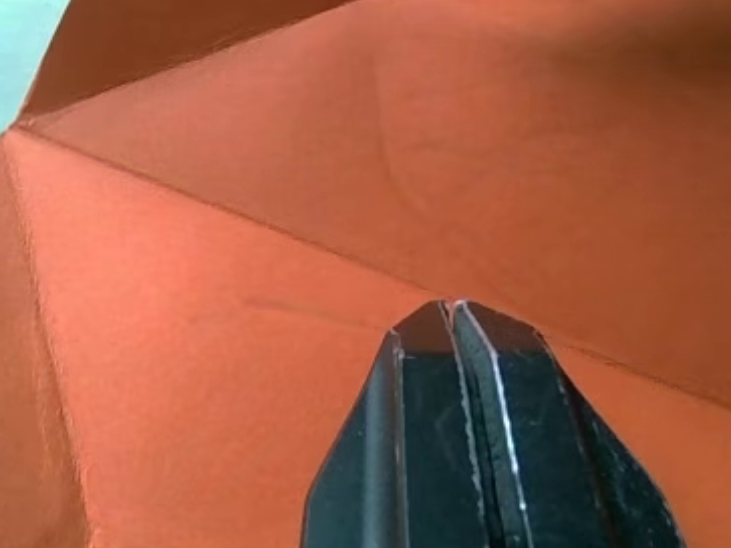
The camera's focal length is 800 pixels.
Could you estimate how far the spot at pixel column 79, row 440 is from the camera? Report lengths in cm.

Approx. 9.7 centimetres

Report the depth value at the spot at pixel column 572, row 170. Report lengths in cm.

Approx. 13.2 centimetres

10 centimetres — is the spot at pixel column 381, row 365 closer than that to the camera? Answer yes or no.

Yes

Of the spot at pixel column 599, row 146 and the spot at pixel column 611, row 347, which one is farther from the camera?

The spot at pixel column 599, row 146

